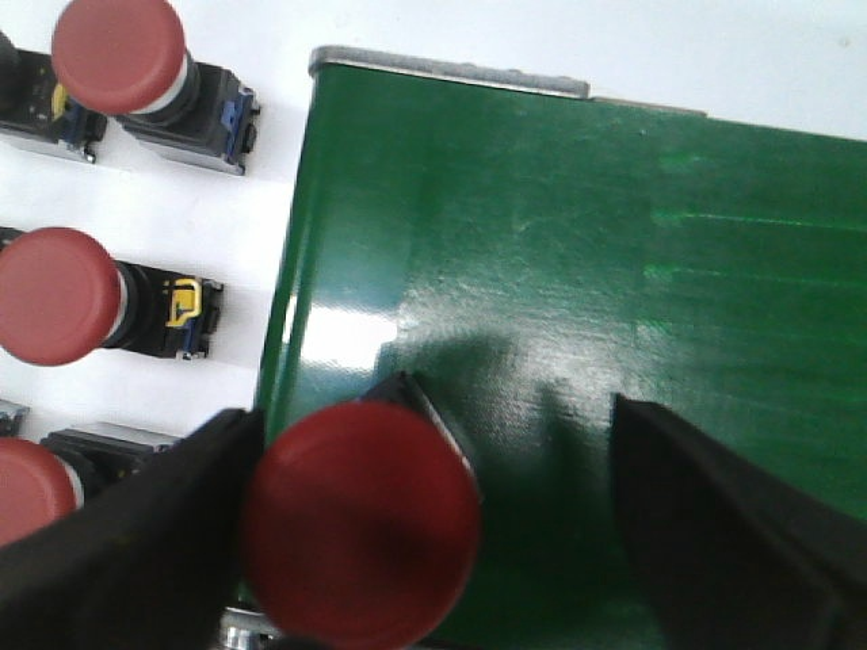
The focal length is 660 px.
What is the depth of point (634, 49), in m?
0.258
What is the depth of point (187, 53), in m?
0.207
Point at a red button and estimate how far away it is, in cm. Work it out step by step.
Position in the image: (362, 520)
Opposite edges: (244, 526), (480, 526)
Size in the image = 480 - 244 = 236 px
Real size: about 3.7 cm
Depth = focal length * real size / size in the image = 660 * 3.7 / 236 = 10.3 cm
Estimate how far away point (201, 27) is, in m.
0.266
